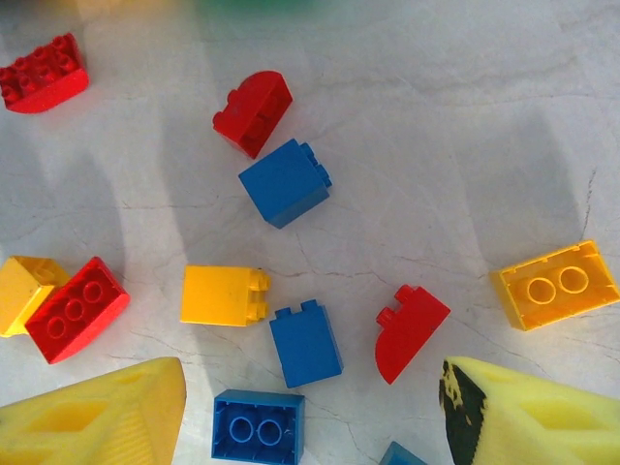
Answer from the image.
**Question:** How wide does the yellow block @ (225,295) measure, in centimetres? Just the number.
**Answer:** 3.1

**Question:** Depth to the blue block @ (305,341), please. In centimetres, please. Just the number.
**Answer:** 21.2

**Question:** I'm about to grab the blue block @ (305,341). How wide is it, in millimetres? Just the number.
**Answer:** 33

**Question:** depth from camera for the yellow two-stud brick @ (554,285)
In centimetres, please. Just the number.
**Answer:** 18.9

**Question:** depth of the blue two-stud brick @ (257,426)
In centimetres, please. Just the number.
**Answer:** 20.8

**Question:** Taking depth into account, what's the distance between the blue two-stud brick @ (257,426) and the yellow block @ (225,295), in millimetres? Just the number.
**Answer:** 74

